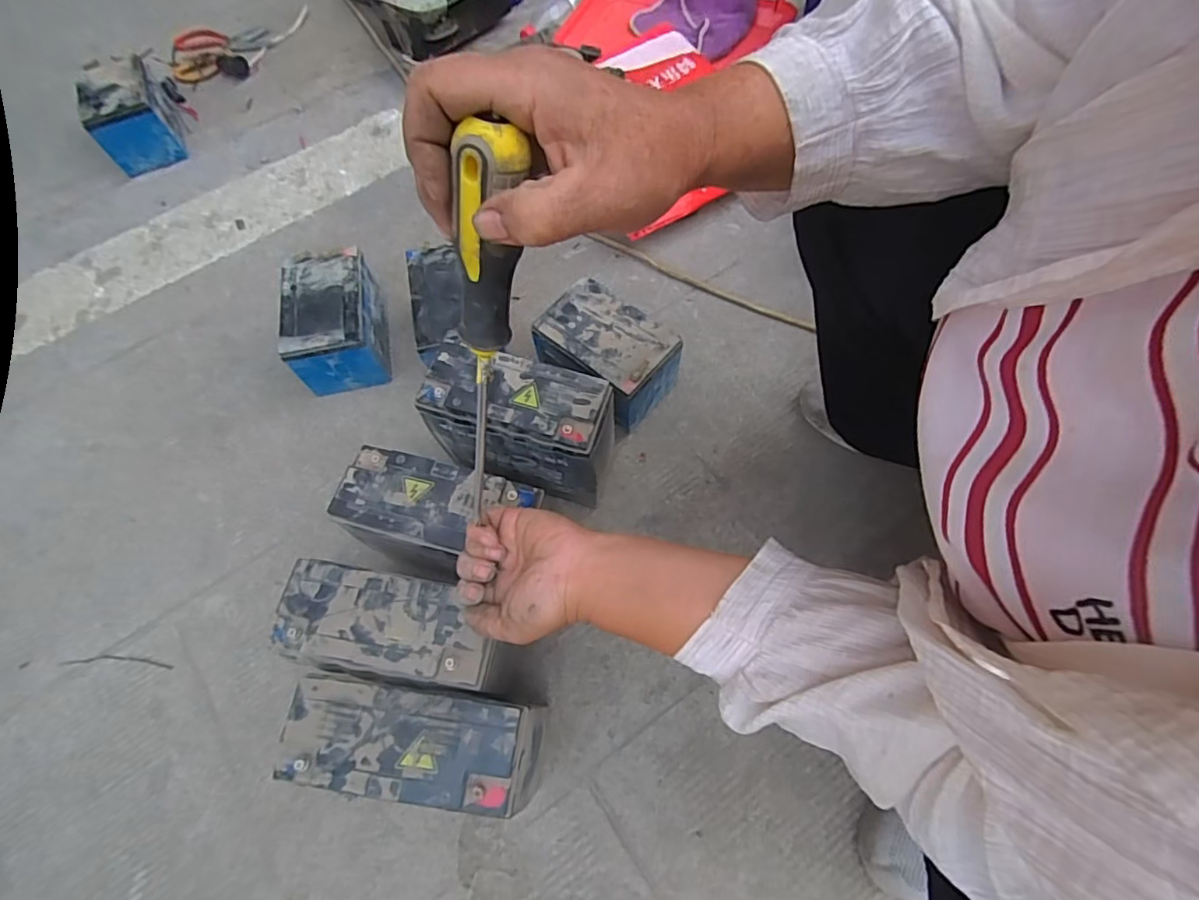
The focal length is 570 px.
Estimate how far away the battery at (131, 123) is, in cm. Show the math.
Edge pixels: (133, 53), (133, 177)
True size ≈ 20.7 cm
Size in pixels = 177 - 53 = 124 px
Distance from the camera = focal length · true size / size in pixels = 570 · 20.7 / 124 = 95.2 cm
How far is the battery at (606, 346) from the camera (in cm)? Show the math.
Edge pixels: (553, 302), (665, 397)
True size ≈ 17.8 cm
Size in pixels = √((665 - 553)² + (397 - 302)²) = 147 px
Distance from the camera = focal length · true size / size in pixels = 570 · 17.8 / 147 = 69.0 cm
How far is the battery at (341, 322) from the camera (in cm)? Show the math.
Edge pixels: (337, 250), (336, 394)
True size ≈ 18.6 cm
Size in pixels = √((337 - 336)² + (394 - 250)²) = 144 px
Distance from the camera = focal length · true size / size in pixels = 570 · 18.6 / 144 = 73.6 cm
